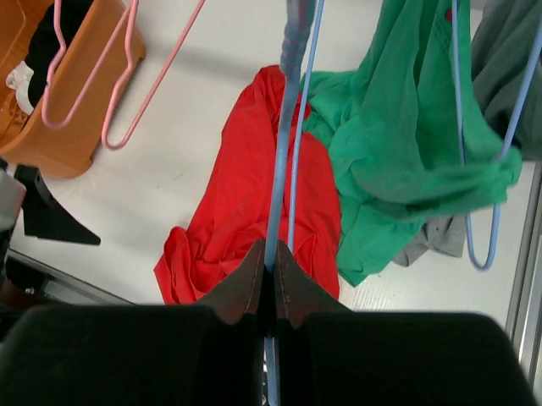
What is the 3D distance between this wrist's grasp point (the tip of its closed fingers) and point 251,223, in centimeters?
37.3

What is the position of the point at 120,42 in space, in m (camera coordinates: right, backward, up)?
(-0.271, -0.585, 0.295)

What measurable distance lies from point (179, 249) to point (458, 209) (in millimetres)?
413

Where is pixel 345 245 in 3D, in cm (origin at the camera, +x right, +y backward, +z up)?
(10.9, -48.5, -5.6)

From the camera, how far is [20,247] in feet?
2.00

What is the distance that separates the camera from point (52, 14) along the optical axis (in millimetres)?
598

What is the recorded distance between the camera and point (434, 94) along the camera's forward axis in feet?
1.15

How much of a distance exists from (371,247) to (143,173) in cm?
42.2

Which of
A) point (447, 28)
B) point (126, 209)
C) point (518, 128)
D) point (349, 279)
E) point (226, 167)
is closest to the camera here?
point (447, 28)

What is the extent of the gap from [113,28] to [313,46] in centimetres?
35.2

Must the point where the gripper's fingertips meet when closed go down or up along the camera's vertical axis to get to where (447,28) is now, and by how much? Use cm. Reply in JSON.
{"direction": "up", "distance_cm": 18.4}

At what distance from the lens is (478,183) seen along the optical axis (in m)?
0.21

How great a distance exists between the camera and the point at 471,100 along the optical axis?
271 mm

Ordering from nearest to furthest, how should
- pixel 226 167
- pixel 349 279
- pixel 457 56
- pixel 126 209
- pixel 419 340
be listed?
pixel 419 340, pixel 457 56, pixel 349 279, pixel 226 167, pixel 126 209

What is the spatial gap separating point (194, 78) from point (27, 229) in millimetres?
414

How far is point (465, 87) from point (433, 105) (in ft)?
0.29

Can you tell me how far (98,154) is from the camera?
634 millimetres

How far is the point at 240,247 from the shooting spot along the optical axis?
51.3 cm

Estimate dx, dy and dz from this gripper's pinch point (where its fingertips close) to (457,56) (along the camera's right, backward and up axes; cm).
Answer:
(15.0, -11.3, 13.9)

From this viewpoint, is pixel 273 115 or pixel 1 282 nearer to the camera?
pixel 1 282

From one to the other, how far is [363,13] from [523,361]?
0.63 m

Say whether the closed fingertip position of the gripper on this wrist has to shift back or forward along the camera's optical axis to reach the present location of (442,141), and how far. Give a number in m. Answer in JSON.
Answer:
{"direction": "forward", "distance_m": 0.207}

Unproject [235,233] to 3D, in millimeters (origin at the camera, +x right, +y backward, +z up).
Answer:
(-58, -524, -41)

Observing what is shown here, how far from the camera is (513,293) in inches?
18.77

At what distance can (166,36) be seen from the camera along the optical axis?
677mm

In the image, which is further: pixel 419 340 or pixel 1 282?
pixel 1 282
